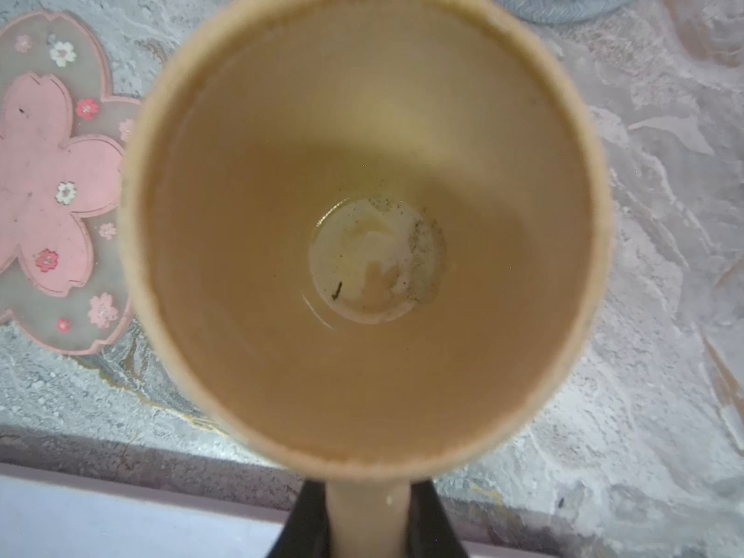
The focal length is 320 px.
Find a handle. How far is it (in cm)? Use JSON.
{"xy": [367, 508], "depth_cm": 6.0}
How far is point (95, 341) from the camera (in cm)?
15.1
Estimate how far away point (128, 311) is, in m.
0.15
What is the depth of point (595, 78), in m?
0.14
